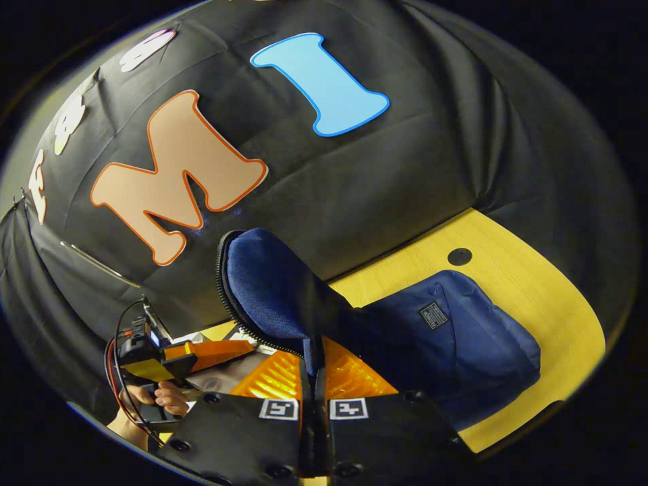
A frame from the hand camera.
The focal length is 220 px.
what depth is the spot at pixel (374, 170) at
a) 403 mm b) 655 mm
a) 403 mm
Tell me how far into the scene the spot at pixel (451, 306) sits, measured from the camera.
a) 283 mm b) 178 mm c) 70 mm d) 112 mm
a) 283 mm
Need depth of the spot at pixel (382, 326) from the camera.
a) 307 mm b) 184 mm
a) 307 mm
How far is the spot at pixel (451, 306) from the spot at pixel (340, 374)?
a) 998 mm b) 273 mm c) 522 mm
b) 273 mm
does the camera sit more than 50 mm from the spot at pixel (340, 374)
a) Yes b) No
a) Yes
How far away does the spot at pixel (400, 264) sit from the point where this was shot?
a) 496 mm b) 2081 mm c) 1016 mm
a) 496 mm
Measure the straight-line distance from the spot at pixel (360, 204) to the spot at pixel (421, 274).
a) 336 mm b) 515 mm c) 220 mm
c) 220 mm
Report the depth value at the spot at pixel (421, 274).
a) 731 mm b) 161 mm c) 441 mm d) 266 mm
c) 441 mm
